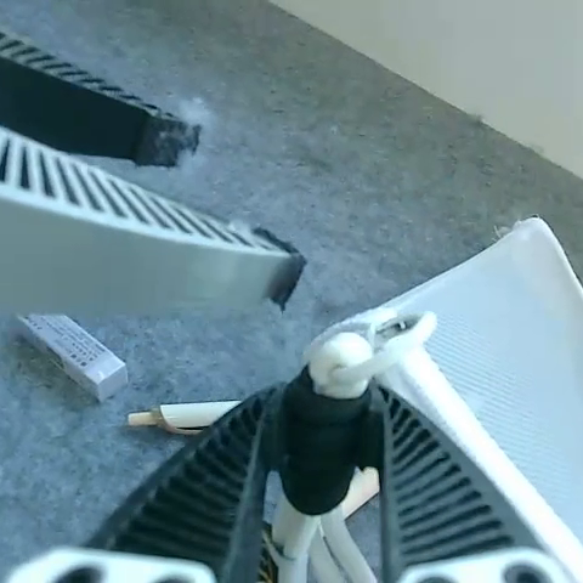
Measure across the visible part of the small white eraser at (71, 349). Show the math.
Real size: about 1.6 cm
Edges: (62, 361), (85, 332)
Size in the image = sqrt((85 - 62)^2 + (361 - 332)^2) = 37 px
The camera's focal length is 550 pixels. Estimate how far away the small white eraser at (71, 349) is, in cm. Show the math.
Distance from the camera = focal length * real size / size in the image = 550 * 1.6 / 37 = 23.8 cm
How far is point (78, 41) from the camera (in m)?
0.465
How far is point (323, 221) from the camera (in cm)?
36.3
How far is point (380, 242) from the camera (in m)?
0.359
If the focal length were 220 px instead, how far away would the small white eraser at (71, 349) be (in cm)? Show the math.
Distance from the camera = focal length * real size / size in the image = 220 * 1.6 / 37 = 9.5 cm
